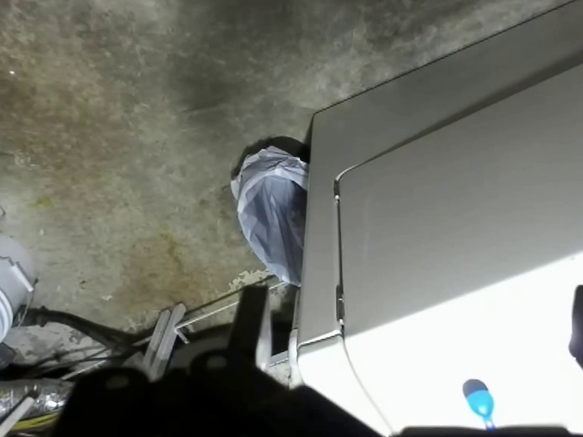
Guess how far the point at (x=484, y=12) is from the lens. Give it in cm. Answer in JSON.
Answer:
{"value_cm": 122}
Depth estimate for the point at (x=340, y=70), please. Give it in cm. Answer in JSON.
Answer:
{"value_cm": 128}
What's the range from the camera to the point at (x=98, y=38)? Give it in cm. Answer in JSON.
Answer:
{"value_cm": 127}
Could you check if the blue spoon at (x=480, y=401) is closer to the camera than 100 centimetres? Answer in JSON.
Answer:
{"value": true}
